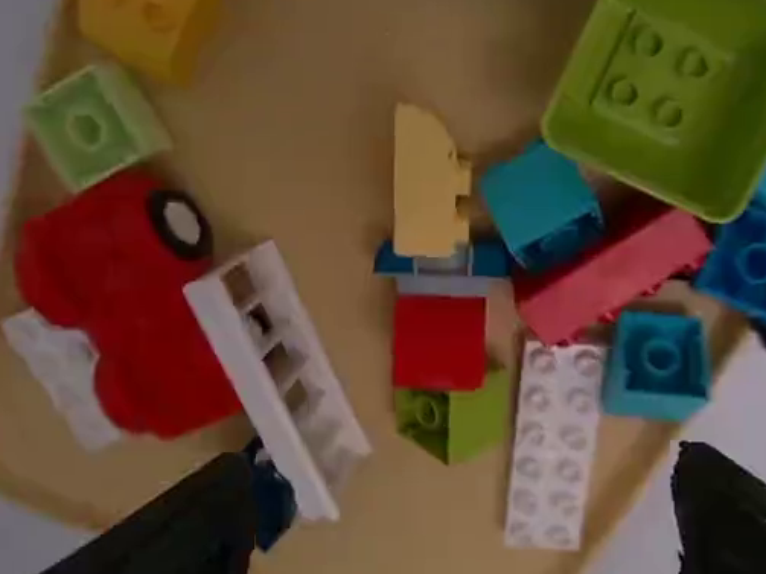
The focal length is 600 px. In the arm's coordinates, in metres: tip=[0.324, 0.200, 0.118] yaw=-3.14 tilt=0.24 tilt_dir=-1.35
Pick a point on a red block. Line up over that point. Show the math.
Red block: at (440, 340)
Where the gripper would land: (484, 283)
Gap right in the image ≈ -0.016 m
Gap up in the image ≈ -0.020 m
Image right, in the arm's axes = (cos(yaw), sin(yaw)) = (cos(-3.14), sin(-3.14)) = (-1.000, -0.002)
Image up, in the arm's axes = (-sin(yaw), cos(yaw)) = (0.002, -1.000)
Move = gap right · image right + gap up · image up = -0.016 · (-1.000, -0.002) + (-0.020) · (0.002, -1.000) = (0.016, 0.020) m
New position = tip + move = (0.324, 0.200) + (0.016, 0.020) = (0.340, 0.220) m
Distance to move = √(0.016² + 0.020²) = 0.026 m
Lined up already (within 0.02 m)? 0.026 ≥ 0.02, so no
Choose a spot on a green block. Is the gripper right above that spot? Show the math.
Green block: at (453, 417)
Where the gripper would land: (484, 283)
Gap right in the image ≈ -0.012 m
Gap up in the image ≈ -0.049 m
Image right, in the arm's axes = (cos(yaw), sin(yaw)) = (cos(-3.14), sin(-3.14)) = (-1.000, -0.002)
Image up, in the arm's axes = (-sin(yaw), cos(yaw)) = (0.002, -1.000)
Move = gap right · image right + gap up · image up = -0.012 · (-1.000, -0.002) + (-0.049) · (0.002, -1.000) = (0.012, 0.049) m
New position = tip + move = (0.324, 0.200) + (0.012, 0.049) = (0.336, 0.249) m
Distance to move = √(0.012² + 0.049²) = 0.050 m
Lined up (within 0.02 m)? 0.050 ≥ 0.02, so no
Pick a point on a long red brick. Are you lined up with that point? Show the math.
Long red brick: at (611, 265)
Where the gripper would land: (484, 283)
Gap right in the image ≈ 0.042 m
Gap up in the image ≈ 0.010 m
Image right, in the arm's axes = (cos(yaw), sin(yaw)) = (cos(-3.14), sin(-3.14)) = (-1.000, -0.002)
Image up, in the arm's axes = (-sin(yaw), cos(yaw)) = (0.002, -1.000)
Move = gap right · image right + gap up · image up = 0.042 · (-1.000, -0.002) + 0.010 · (0.002, -1.000) = (-0.042, -0.010) m
New position = tip + move = (0.324, 0.200) + (-0.042, -0.010) = (0.282, 0.190) m
Distance to move = √((-0.042)² + (-0.010)²) = 0.043 m
Lined up (within 0.02 m)? 0.043 ≥ 0.02, so no
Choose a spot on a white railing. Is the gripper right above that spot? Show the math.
White railing: at (276, 379)
Where the gripper would land: (484, 283)
Gap right in the image ≈ -0.074 m
Gap up in the image ≈ -0.032 m
Image right, in the arm's axes = (cos(yaw), sin(yaw)) = (cos(-3.14), sin(-3.14)) = (-1.000, -0.002)
Image up, in the arm's axes = (-sin(yaw), cos(yaw)) = (0.002, -1.000)
Move = gap right · image right + gap up · image up = -0.074 · (-1.000, -0.002) + (-0.032) · (0.002, -1.000) = (0.074, 0.032) m
New position = tip + move = (0.324, 0.200) + (0.074, 0.032) = (0.398, 0.232) m
Distance to move = √(0.074² + 0.032²) = 0.081 m
Lined up (within 0.02 m)? 0.081 ≥ 0.02, so no
